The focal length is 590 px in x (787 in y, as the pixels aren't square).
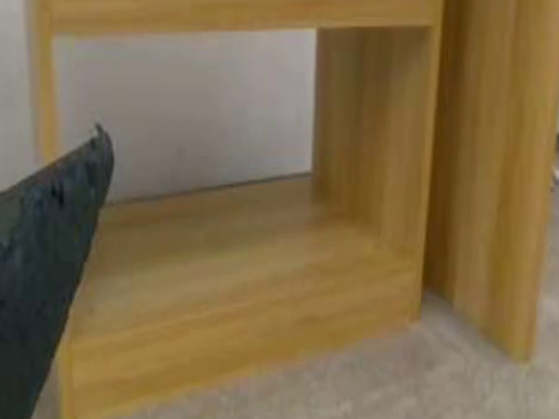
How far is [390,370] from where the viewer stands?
0.90 meters

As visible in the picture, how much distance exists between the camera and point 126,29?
2.276ft

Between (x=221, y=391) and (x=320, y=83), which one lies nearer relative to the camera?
(x=221, y=391)

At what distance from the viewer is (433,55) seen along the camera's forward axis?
2.918ft

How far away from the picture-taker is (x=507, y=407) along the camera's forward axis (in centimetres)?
83.0

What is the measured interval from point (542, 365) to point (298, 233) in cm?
44.0

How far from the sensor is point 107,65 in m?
1.18

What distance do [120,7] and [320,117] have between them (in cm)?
60.2

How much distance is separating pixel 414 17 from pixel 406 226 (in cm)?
27.2

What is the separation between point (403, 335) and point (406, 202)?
6.63 inches

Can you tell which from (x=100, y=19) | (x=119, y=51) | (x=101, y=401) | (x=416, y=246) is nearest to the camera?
(x=100, y=19)

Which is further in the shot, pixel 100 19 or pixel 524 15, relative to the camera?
pixel 524 15

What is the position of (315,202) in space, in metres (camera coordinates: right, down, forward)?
(0.075, -0.012, 1.188)

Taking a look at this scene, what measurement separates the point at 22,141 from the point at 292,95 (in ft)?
1.90

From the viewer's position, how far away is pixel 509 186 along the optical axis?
0.89 meters

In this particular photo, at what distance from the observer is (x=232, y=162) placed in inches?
52.66

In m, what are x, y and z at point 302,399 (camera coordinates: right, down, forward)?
(0.034, 0.204, 0.851)

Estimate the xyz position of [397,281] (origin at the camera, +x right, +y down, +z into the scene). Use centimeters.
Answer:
(20.0, 9.0, 97.9)

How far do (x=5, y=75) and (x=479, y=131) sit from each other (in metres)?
0.87

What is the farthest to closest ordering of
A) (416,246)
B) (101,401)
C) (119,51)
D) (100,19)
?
(119,51) > (416,246) > (101,401) > (100,19)

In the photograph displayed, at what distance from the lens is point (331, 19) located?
0.81 metres

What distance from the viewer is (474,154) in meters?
0.95

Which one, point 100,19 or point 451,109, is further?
point 451,109
